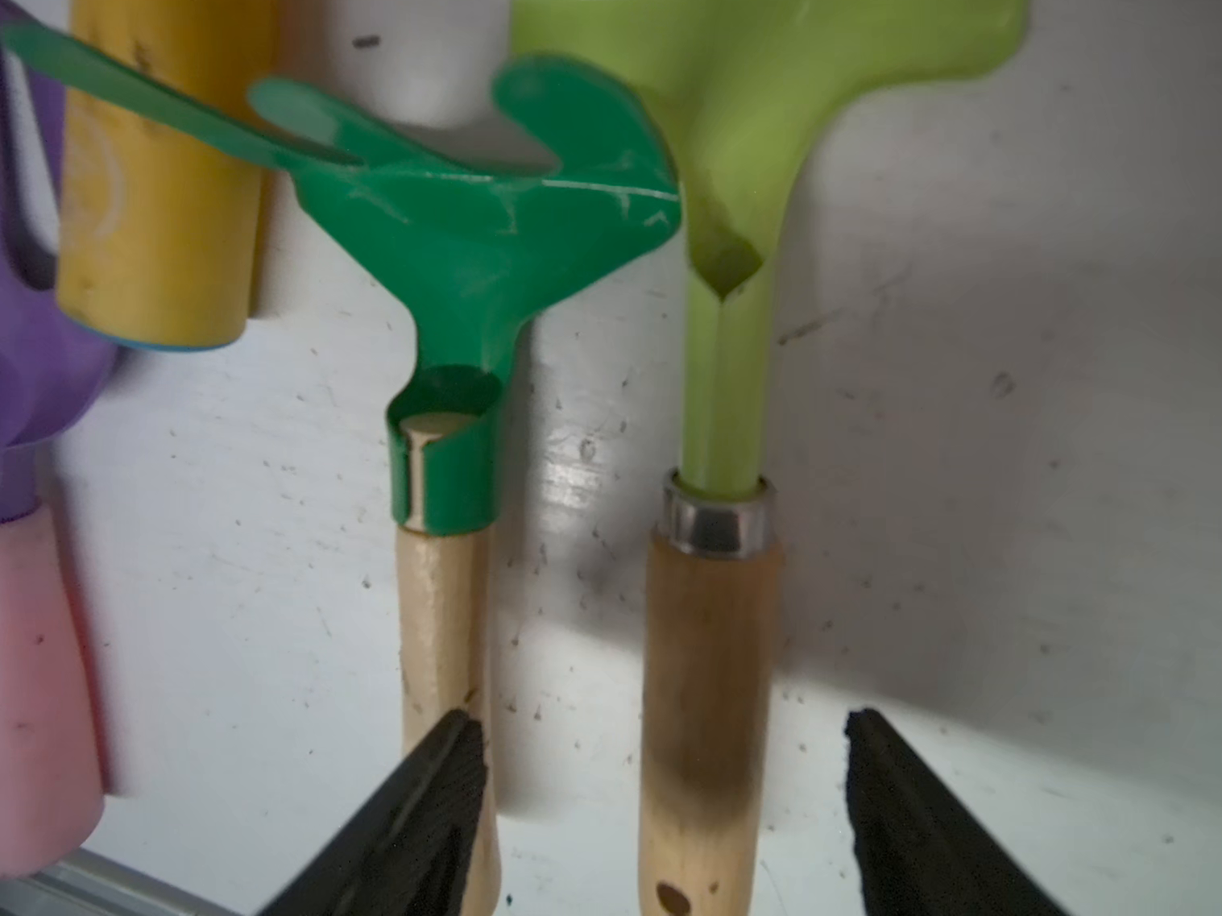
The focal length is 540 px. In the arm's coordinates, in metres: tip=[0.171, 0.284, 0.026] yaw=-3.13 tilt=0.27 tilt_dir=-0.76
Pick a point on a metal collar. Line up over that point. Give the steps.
Metal collar: at (717, 518)
Spot straight below the gripper: (658, 725)
Gap right in the picture ≈ 0.009 m
Gap up in the picture ≈ 0.038 m
Picture right, in the arm's axes = (cos(yaw), sin(yaw)) = (cos(-3.13), sin(-3.13)) = (-1.000, -0.012)
Picture up, in the arm's axes = (-sin(yaw), cos(yaw)) = (0.012, -1.000)
Move = gap right * picture right + gap up * picture up = 0.009 * (-1.000, -0.012) + 0.038 * (0.012, -1.000) = (-0.009, -0.038) m
Goal = tip + move = (0.171, 0.284) + (-0.009, -0.038) = (0.162, 0.246) m
Length of the move = sqrt((-0.009)^2 + (-0.038)^2) = 0.039 m
Lined up before moving (within 0.02 m)? 0.039 >= 0.02, so no
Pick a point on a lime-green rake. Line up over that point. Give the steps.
Lime-green rake: at (726, 201)
Spot straight below the gripper: (658, 725)
Gap right in the picture ≈ 0.008 m
Gap up in the picture ≈ 0.083 m
Picture right, in the arm's axes = (cos(yaw), sin(yaw)) = (cos(-3.13), sin(-3.13)) = (-1.000, -0.012)
Picture up, in the arm's axes = (-sin(yaw), cos(yaw)) = (0.012, -1.000)
Move = gap right * picture right + gap up * picture up = 0.008 * (-1.000, -0.012) + 0.083 * (0.012, -1.000) = (-0.007, -0.083) m
Goal = tip + move = (0.171, 0.284) + (-0.007, -0.083) = (0.164, 0.201) m
Length of the move = sqrt((-0.007)^2 + (-0.083)^2) = 0.083 m
Lined up before moving (within 0.02 m)? 0.083 >= 0.02, so no
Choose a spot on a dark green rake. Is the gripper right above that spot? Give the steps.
Dark green rake: at (482, 235)
Spot straight below the gripper: (658, 725)
Gap right in the picture ≈ -0.031 m
Gap up in the picture ≈ 0.078 m
Picture right, in the arm's axes = (cos(yaw), sin(yaw)) = (cos(-3.13), sin(-3.13)) = (-1.000, -0.012)
Picture up, in the arm's axes = (-sin(yaw), cos(yaw)) = (0.012, -1.000)
Move = gap right * picture right + gap up * picture up = -0.031 * (-1.000, -0.012) + 0.078 * (0.012, -1.000) = (0.032, -0.078) m
Goal = tip + move = (0.171, 0.284) + (0.032, -0.078) = (0.203, 0.206) m
Length of the move = sqrt(0.032^2 + (-0.078)^2) = 0.084 m
Lined up (within 0.02 m)? 0.084 >= 0.02, so no
